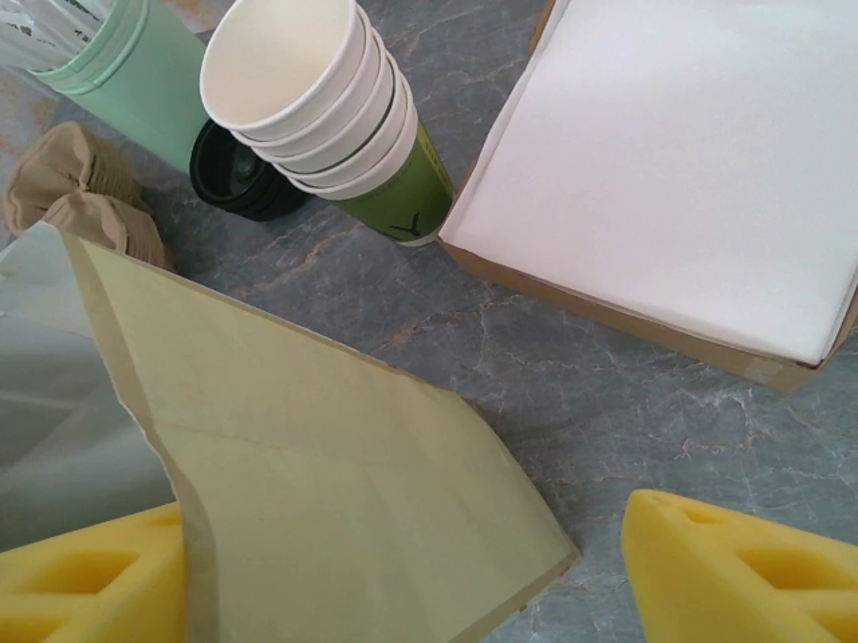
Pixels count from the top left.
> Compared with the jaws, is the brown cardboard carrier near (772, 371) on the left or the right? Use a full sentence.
To reach the brown cardboard carrier near (772, 371), the hand has to go right.
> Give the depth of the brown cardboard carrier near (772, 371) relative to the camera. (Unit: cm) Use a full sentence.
Looking through the camera, the brown cardboard carrier near (772, 371) is about 25.3 cm away.
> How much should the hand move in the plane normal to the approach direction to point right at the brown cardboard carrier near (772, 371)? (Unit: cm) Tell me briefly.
It's 16.4 cm right and 6.2 cm down.
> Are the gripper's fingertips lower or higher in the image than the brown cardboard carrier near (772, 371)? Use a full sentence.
In the image, the gripper's fingertips appear lower than the brown cardboard carrier near (772, 371).
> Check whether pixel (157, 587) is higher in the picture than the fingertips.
No.
